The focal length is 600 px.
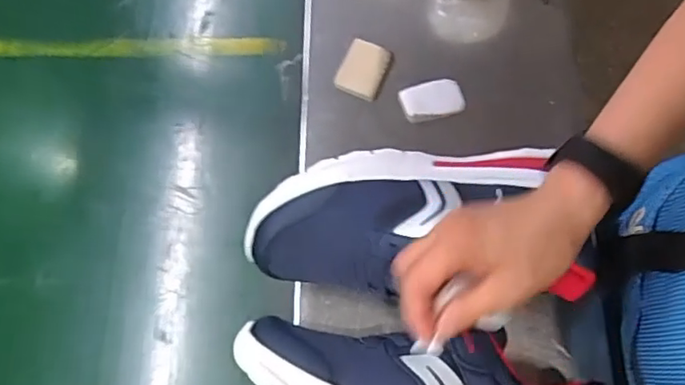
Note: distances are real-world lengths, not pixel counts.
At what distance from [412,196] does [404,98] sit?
15.4 centimetres

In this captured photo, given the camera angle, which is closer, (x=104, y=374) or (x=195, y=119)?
(x=104, y=374)

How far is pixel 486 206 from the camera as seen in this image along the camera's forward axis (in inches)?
13.55

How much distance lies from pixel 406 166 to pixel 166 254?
0.246 metres

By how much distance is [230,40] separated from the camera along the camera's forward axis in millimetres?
644

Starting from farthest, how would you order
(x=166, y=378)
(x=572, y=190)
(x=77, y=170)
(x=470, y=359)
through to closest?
(x=77, y=170) > (x=166, y=378) > (x=470, y=359) > (x=572, y=190)

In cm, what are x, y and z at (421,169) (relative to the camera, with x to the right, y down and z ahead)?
(6.3, -1.8, 46.1)

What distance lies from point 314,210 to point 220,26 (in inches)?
11.36

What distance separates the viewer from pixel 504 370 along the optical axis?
1.366ft

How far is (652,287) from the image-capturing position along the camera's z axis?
0.410m

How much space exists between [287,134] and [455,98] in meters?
0.170

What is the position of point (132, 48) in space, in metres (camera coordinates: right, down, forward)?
(-0.202, -0.146, 0.657)

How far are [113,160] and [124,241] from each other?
3.06 inches

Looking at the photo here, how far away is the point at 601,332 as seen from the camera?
20.92 inches

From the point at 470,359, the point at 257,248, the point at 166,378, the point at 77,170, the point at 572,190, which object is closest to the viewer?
the point at 572,190

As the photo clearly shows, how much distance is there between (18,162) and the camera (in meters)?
0.620

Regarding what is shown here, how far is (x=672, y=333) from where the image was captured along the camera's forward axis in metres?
0.382

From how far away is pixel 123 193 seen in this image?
603 millimetres

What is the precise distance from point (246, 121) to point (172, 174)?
0.084m

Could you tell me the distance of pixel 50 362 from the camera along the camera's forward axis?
564mm

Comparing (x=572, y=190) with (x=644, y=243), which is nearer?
(x=572, y=190)

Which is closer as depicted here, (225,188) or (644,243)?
(644,243)

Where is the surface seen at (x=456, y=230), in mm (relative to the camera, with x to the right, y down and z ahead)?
(68, 22, 343)
